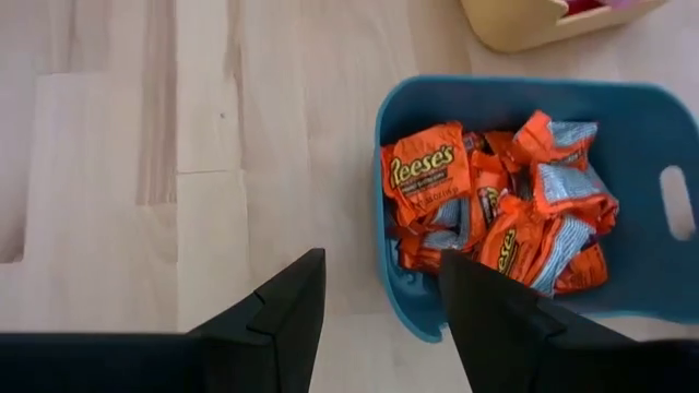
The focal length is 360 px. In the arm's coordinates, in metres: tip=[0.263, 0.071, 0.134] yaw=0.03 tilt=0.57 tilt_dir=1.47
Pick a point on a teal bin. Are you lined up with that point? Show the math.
Teal bin: pixel (647, 141)
Going straight down, the gripper lands at: (348, 267)
Error right in the picture ≈ 0.199 m
Error up in the picture ≈ 0.082 m
Picture right, in the arm's axes = (cos(yaw), sin(yaw)) = (cos(0.03), sin(0.03)) = (1.000, 0.030)
Picture up, in the arm's axes = (-sin(yaw), cos(yaw)) = (-0.030, 1.000)
Move = error right × picture right + error up × picture up = 0.199 × (1.000, 0.030) + 0.082 × (-0.030, 1.000) = (0.197, 0.088) m
New position = tip + move = (0.263, 0.071) + (0.197, 0.088) = (0.460, 0.159) m
Distance to move = √(0.197² + 0.088²) = 0.216 m
Lined up (within 0.02 m)? 0.216 ≥ 0.02, so no
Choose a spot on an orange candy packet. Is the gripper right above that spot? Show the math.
Orange candy packet: pixel (426, 159)
Going straight down, the gripper lands at: (348, 267)
Error right in the picture ≈ 0.045 m
Error up in the picture ≈ 0.065 m
Picture right, in the arm's axes = (cos(yaw), sin(yaw)) = (cos(0.03), sin(0.03)) = (1.000, 0.030)
Picture up, in the arm's axes = (-sin(yaw), cos(yaw)) = (-0.030, 1.000)
Move = error right × picture right + error up × picture up = 0.045 × (1.000, 0.030) + 0.065 × (-0.030, 1.000) = (0.043, 0.066) m
New position = tip + move = (0.263, 0.071) + (0.043, 0.066) = (0.306, 0.137) m
Distance to move = √(0.043² + 0.066²) = 0.079 m
Lined up (within 0.02 m)? 0.079 ≥ 0.02, so no
